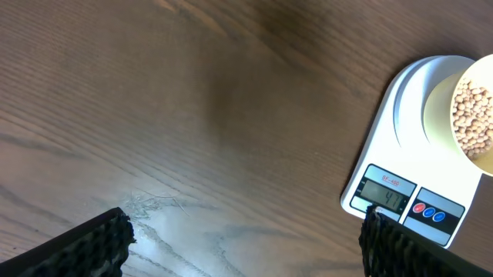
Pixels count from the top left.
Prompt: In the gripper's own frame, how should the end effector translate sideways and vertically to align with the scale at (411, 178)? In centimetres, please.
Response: Right by 18.9 centimetres, down by 9.5 centimetres.

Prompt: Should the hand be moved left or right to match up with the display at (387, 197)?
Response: Right.

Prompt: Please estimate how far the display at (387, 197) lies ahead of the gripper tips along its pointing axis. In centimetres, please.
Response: 15.7 centimetres.

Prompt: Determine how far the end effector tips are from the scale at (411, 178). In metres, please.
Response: 0.270 metres.

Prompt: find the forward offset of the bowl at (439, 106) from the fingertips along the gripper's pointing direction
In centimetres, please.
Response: 16.0 centimetres.

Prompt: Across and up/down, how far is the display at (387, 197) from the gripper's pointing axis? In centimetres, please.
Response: Right by 16.1 centimetres, down by 11.4 centimetres.

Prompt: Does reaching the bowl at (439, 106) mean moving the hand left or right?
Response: Right.

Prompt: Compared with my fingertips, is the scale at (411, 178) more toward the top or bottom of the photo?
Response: Top.

